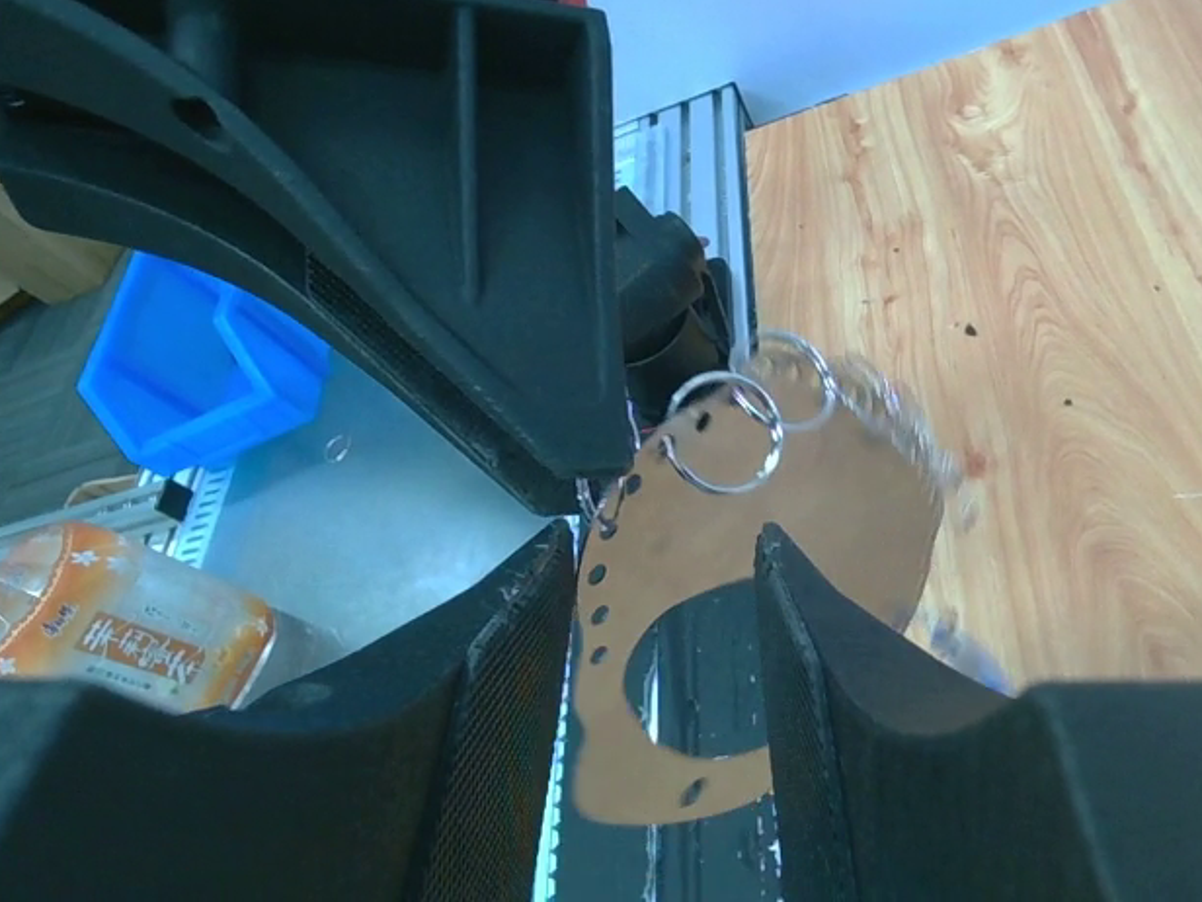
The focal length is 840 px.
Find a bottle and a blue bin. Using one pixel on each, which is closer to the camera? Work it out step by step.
Bottle: at (75, 604), depth ≈ 46.1 cm
Blue bin: at (207, 369), depth ≈ 76.3 cm
Comparison: 46.1 < 76.3
Answer: bottle
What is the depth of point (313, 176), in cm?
12.9
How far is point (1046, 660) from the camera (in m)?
0.38
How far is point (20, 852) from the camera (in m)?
0.03
